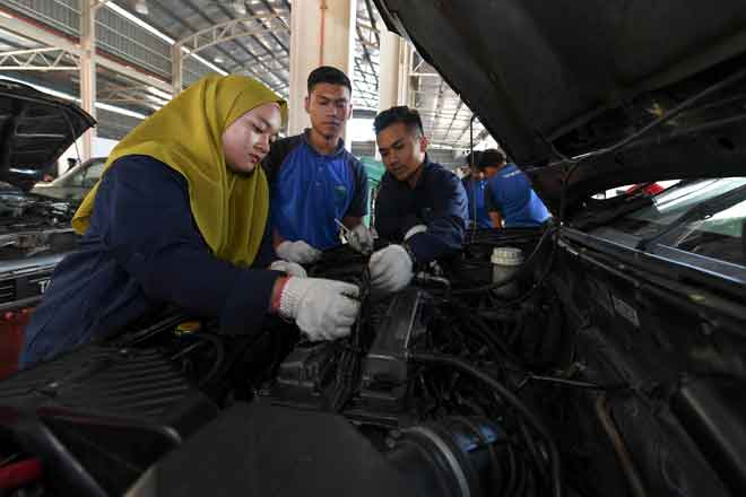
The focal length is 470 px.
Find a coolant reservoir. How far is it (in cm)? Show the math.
Pixel: (505, 269)
Endpoints: (505, 297), (506, 246)
Size in pixels = √((506 − 505)² + (297 − 246)²) = 51 px
Actual size ≈ 14.4 cm
Depth = focal length × actual size ÷ size in pixels = 470 × 14.4 ÷ 51 = 132.7 cm
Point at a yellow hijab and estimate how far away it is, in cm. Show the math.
Pixel: (206, 162)
Endpoints: (188, 89), (231, 261)
Size in pixels = √((231 − 188)² + (261 − 89)²) = 177 px
Actual size ≈ 41.8 cm
Depth = focal length × actual size ÷ size in pixels = 470 × 41.8 ÷ 177 = 111.0 cm
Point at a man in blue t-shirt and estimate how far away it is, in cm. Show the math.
Pixel: (319, 176)
Endpoints: (310, 262), (328, 68)
Size in pixels = √((328 − 310)² + (262 − 68)²) = 195 px
Actual size ≈ 76.4 cm
Depth = focal length × actual size ÷ size in pixels = 470 × 76.4 ÷ 195 = 184.1 cm
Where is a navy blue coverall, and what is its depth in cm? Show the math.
Pixel: (424, 210)
Endpoints: (378, 195), (465, 226)
Size in pixels = √((465 − 378)² + (226 − 195)²) = 92 px
Actual size ≈ 36.4 cm
Depth = focal length × actual size ÷ size in pixels = 470 × 36.4 ÷ 92 = 186.0 cm
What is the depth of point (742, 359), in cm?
53.0
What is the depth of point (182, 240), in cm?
95.7
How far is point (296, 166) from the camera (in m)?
1.836
